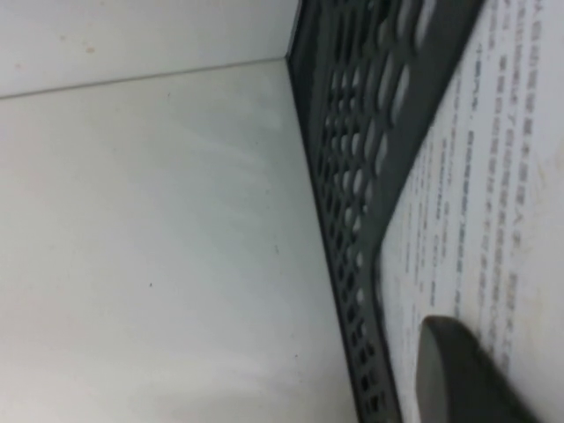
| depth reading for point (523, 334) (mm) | 106 |
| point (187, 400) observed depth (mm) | 354 |
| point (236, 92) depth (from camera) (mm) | 389 |
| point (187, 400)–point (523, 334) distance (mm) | 289 |
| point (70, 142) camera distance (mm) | 374 |
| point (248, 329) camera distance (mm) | 366 |
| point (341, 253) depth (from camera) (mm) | 334 |
